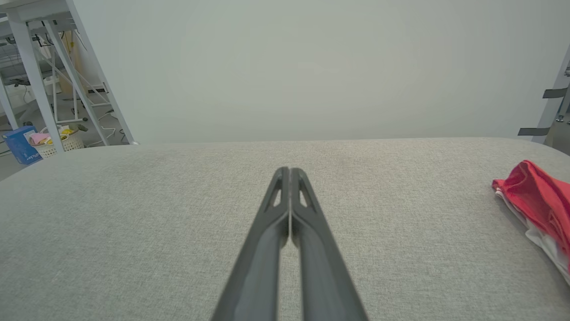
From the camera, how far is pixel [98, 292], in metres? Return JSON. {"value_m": 0.232}
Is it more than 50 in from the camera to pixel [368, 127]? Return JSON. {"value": false}
